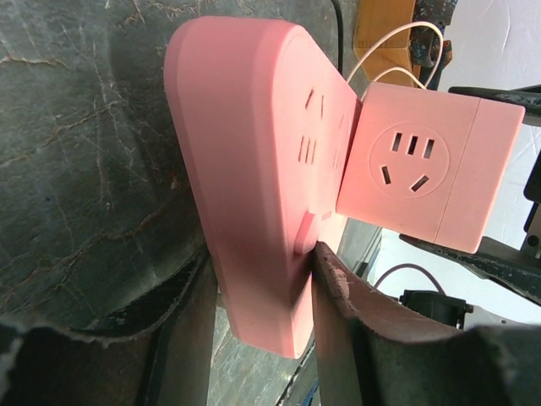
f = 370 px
Need depth of the point at <349, 376> from the camera. Report lengths in mm. Digits only.
73

What's the as-the-crow-flies distance from the point at <130, 232> to the point at <198, 356>? Report lengths in mm. Digits only.
48

Find the depth of the point at <198, 356>. Report lengths in mm. Digits only.
97

Which object, the point at <111, 179> or the point at <510, 206>, has more distance to the camera?
point at <510, 206>

